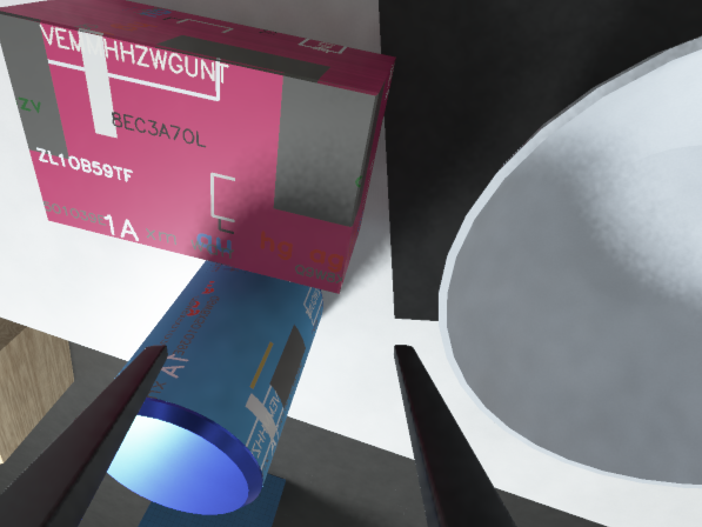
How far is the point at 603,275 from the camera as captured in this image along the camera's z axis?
0.21 m

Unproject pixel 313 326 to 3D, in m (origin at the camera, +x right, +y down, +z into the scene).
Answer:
(-0.020, 0.033, 0.238)

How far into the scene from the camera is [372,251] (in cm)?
23.5

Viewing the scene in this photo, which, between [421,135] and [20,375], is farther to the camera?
[20,375]

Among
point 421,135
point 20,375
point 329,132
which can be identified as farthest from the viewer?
point 20,375

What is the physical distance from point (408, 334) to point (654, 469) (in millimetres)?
127

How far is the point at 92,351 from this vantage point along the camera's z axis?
1410mm

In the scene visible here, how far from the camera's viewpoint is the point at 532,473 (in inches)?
12.61

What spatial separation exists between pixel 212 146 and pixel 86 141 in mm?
50

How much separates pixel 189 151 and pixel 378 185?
0.09 m

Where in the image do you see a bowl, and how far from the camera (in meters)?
(629, 274), 0.210 meters

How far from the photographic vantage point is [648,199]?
188 mm

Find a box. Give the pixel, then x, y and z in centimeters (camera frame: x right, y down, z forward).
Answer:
(198, 132), at (-5.3, -4.5, 15.3)

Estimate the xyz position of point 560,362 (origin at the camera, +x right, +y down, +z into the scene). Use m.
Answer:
(0.102, 0.048, 0.224)

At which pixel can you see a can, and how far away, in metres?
(219, 389), 0.171 metres

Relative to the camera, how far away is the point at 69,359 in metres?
1.44

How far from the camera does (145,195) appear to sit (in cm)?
17.4

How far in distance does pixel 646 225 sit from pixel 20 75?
9.82 inches

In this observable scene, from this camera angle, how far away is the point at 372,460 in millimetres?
1469
